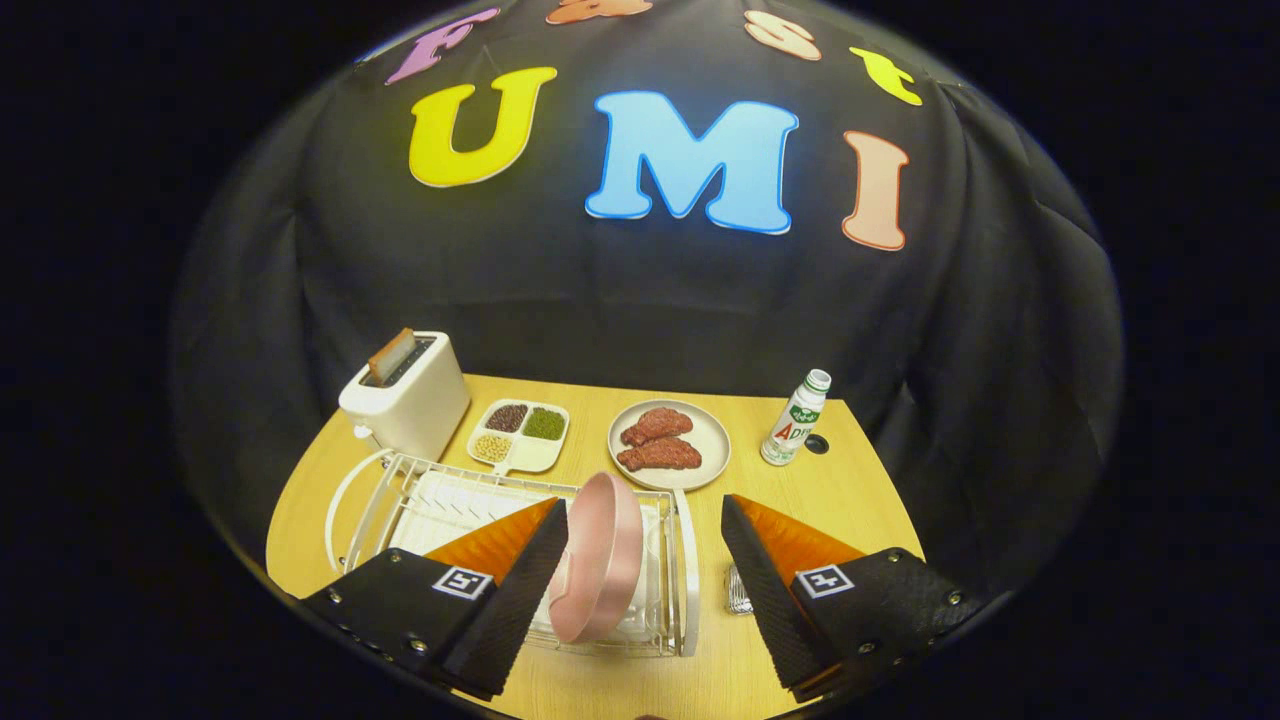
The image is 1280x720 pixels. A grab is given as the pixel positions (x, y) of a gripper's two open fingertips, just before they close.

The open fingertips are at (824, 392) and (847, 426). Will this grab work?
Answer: No

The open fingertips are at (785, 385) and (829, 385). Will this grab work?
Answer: Yes

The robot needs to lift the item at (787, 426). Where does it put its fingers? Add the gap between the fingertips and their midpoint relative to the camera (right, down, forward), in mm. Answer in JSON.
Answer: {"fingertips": [[798, 377], [827, 407]], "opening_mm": 77, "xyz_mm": [228, 30, 417]}

